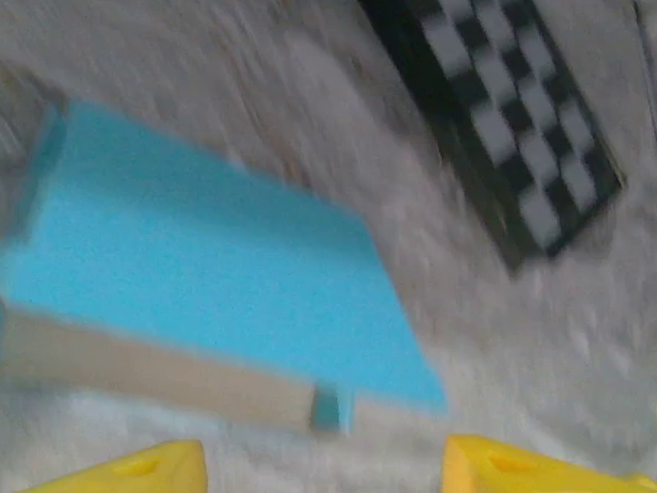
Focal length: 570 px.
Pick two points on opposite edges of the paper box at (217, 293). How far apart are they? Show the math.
True size: about 13.8 cm
Edge pixels: (172, 404), (266, 177)
Size in the image = sqrt((266 - 172)^2 + (404 - 177)^2) = 246 px
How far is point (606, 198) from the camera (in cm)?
52.5
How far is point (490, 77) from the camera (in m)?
0.469
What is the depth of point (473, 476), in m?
0.075
